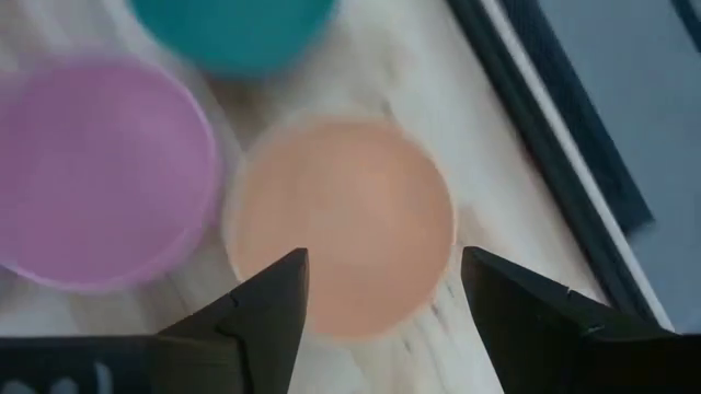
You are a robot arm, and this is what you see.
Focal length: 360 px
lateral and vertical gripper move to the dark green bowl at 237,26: left 11.1 centimetres, then up 8.8 centimetres
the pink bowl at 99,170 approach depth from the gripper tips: 17.3 centimetres
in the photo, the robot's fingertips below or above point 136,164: below
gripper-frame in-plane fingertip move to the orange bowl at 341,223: left 2.0 centimetres, then down 7.2 centimetres
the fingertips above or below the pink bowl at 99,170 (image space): below
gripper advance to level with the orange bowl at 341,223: 18.4 centimetres
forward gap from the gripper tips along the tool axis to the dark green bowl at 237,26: 24.3 centimetres
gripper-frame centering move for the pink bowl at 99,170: left 21.1 centimetres, then down 2.1 centimetres
